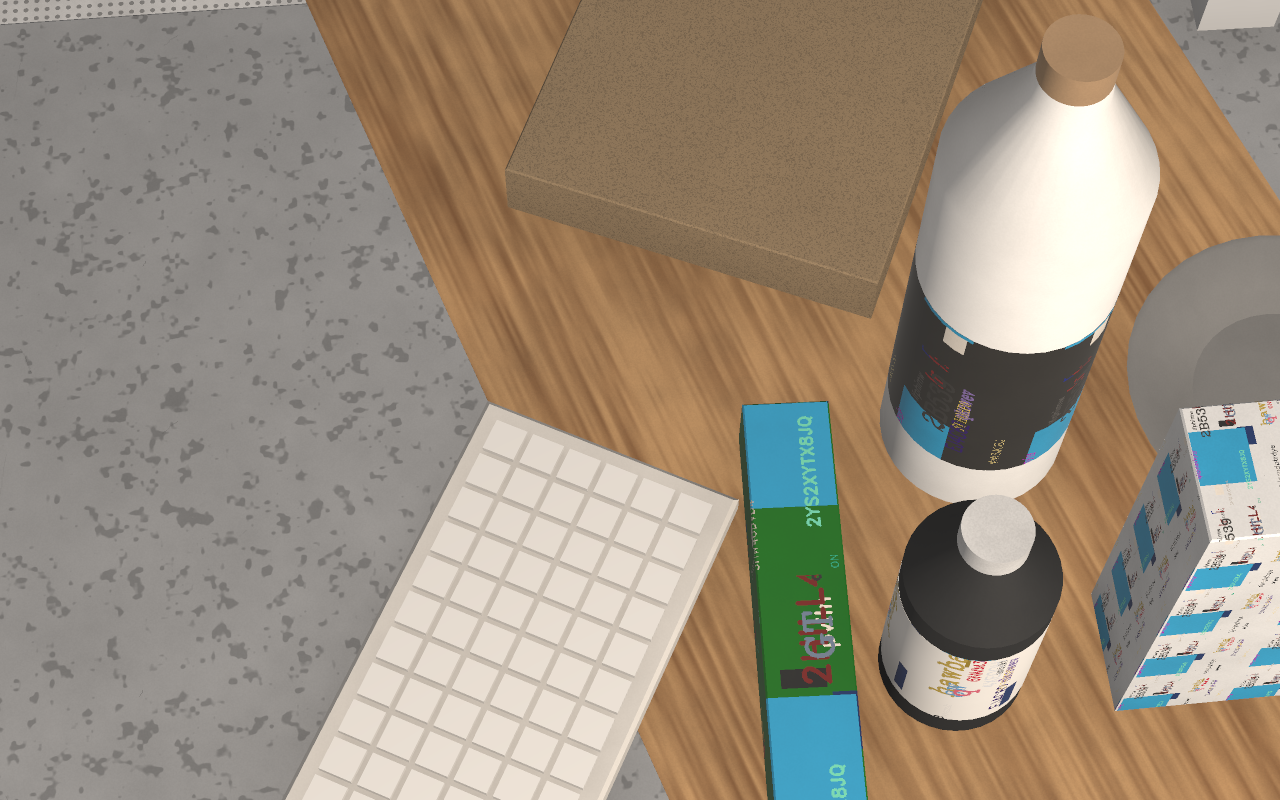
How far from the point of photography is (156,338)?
1155 mm

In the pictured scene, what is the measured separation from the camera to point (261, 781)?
3.460 feet

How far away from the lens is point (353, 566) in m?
1.102

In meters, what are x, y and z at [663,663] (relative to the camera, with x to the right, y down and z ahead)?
(0.011, 0.120, 1.067)

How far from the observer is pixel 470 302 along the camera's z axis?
3.821 ft

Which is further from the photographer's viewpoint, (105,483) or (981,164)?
(105,483)

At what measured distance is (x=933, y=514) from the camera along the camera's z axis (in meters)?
0.997

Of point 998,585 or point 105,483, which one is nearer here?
point 998,585

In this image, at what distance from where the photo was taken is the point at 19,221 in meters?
1.184

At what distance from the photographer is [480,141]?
1207 millimetres

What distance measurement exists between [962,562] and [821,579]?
0.370ft

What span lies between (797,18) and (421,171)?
207 millimetres

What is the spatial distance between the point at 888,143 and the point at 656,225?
123 millimetres

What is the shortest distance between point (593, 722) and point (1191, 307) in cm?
36.2

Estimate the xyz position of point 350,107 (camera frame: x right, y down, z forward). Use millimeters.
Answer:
(-150, -151, 1216)

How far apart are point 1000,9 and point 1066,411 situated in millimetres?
285

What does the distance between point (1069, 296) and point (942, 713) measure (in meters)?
0.215

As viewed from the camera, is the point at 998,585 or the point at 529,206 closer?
the point at 998,585

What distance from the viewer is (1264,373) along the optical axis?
45.09 inches

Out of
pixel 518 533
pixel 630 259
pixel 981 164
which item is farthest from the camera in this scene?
pixel 630 259

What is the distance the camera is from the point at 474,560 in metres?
1.084

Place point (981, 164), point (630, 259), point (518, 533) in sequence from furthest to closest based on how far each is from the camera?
point (630, 259)
point (518, 533)
point (981, 164)

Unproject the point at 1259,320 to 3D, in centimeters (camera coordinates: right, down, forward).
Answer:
(30.5, -3.9, 115.8)
